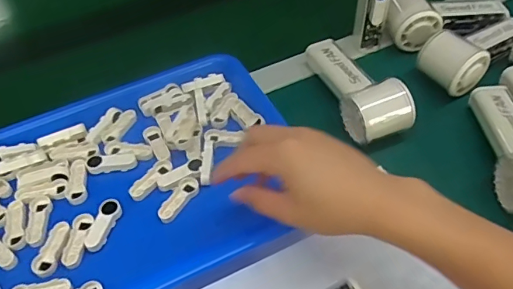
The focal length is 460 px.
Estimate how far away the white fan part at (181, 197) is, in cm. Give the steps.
Edge pixels: (196, 179), (160, 219)
Real size ≈ 5.2 cm
Size in pixels = √((196 − 160)² + (219 − 179)²) = 54 px
Distance from the camera = focal length × real size / size in pixels = 460 × 5.2 / 54 = 44.3 cm
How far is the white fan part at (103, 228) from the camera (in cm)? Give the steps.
Edge pixels: (117, 200), (88, 250)
Real size ≈ 5.4 cm
Size in pixels = √((117 − 88)² + (250 − 200)²) = 58 px
Distance from the camera = focal length × real size / size in pixels = 460 × 5.4 / 58 = 42.8 cm
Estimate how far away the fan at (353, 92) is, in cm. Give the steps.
Edge pixels: (328, 39), (384, 136)
Real size ≈ 12.4 cm
Size in pixels = √((384 − 328)² + (136 − 39)²) = 112 px
Distance from the camera = focal length × real size / size in pixels = 460 × 12.4 / 112 = 50.9 cm
